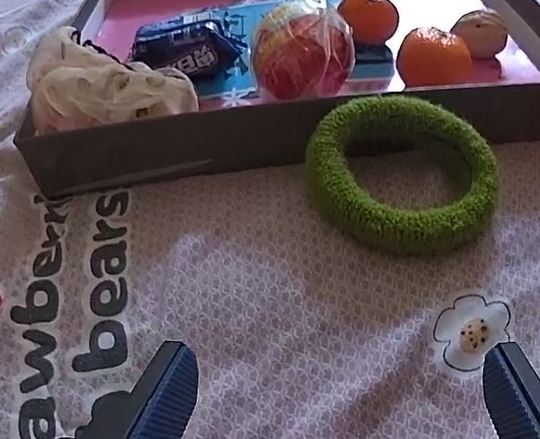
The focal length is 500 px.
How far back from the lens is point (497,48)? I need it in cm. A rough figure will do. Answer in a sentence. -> The distance between the lens and point (497,48) is 27 cm.
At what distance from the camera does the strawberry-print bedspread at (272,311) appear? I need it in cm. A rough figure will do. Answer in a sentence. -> The strawberry-print bedspread at (272,311) lies at roughly 19 cm from the camera.
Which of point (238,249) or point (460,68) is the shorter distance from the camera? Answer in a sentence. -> Comparing point (238,249) and point (460,68), the smaller distance from the camera belongs to point (238,249).
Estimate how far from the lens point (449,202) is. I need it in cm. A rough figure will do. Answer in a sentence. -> The camera's distance to point (449,202) comes out to 20 cm.
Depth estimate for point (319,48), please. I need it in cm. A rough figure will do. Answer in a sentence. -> Along the camera's viewing axis, point (319,48) is 21 cm out.
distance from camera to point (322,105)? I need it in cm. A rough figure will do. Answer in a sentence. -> The z-distance from the camera to point (322,105) is 22 cm.
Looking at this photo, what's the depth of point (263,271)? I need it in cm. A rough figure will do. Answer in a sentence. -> The estimated depth of point (263,271) from the camera is 20 cm.
